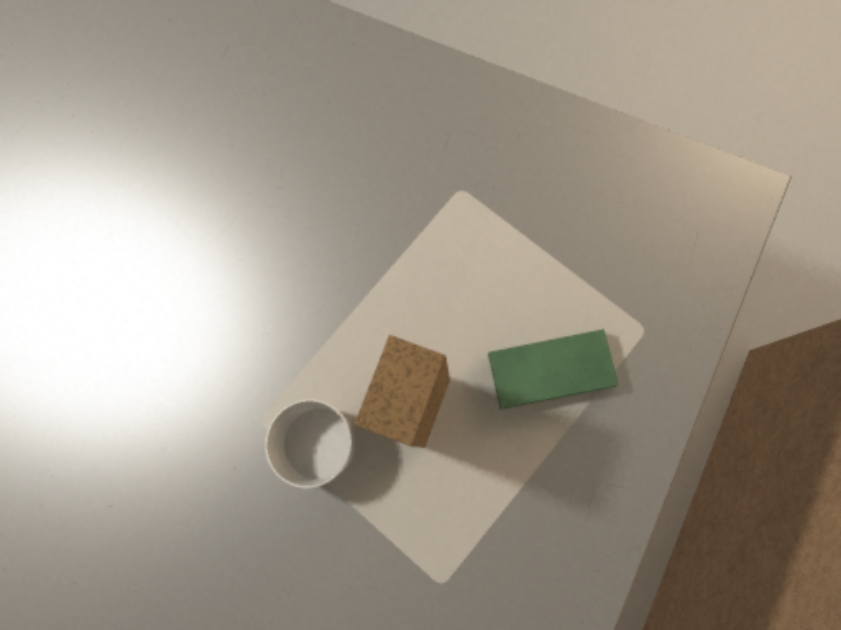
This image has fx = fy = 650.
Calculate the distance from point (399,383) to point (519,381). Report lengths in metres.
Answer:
0.20 meters
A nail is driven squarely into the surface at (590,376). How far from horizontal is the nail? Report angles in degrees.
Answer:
90 deg
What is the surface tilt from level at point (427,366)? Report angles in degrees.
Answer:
0 deg
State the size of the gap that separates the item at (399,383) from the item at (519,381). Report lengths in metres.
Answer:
0.04 meters
